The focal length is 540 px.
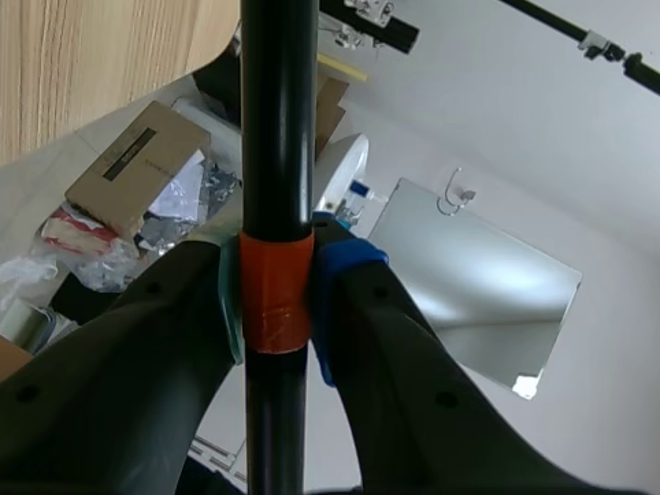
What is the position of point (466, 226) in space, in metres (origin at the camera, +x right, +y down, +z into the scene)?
(0.615, -0.097, 2.416)

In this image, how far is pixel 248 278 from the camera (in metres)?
0.103

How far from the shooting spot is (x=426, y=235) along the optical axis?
2413 mm

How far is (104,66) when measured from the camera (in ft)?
1.019

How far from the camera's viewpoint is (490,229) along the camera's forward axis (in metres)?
2.413

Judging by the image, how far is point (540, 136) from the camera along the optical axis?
78.61 inches

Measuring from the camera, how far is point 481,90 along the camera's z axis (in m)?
1.935

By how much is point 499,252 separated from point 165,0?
2244 millimetres

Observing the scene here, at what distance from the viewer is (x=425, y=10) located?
5.570 ft

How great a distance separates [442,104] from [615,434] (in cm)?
154.0

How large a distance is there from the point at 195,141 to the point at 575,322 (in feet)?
5.766

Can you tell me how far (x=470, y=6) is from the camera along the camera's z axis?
1588 millimetres

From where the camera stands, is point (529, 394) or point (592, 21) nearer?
point (592, 21)

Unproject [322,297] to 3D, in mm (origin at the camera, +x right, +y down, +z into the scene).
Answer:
(-1, 9, 103)

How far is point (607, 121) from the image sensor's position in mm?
1733

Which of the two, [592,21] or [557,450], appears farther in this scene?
[557,450]

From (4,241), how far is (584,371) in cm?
222.5

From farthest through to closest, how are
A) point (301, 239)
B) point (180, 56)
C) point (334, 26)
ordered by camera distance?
point (334, 26) > point (180, 56) > point (301, 239)

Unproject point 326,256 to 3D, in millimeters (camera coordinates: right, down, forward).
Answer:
(-1, 2, 101)

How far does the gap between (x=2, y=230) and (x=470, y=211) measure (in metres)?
1.817

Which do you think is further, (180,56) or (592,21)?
(592,21)

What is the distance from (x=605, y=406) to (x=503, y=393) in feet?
1.419

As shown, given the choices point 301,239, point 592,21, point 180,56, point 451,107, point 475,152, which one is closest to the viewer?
point 301,239
